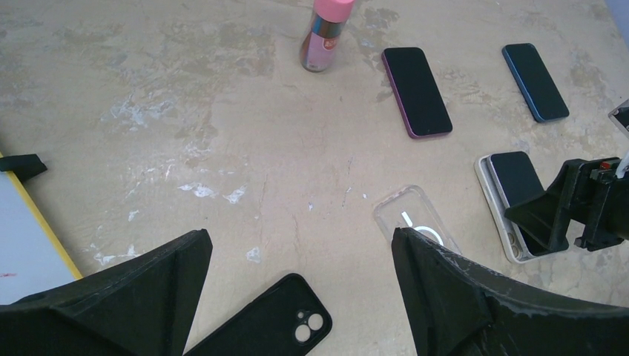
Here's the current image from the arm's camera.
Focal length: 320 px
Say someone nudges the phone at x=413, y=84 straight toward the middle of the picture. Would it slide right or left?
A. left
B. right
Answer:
A
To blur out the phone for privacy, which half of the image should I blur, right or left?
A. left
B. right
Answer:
B
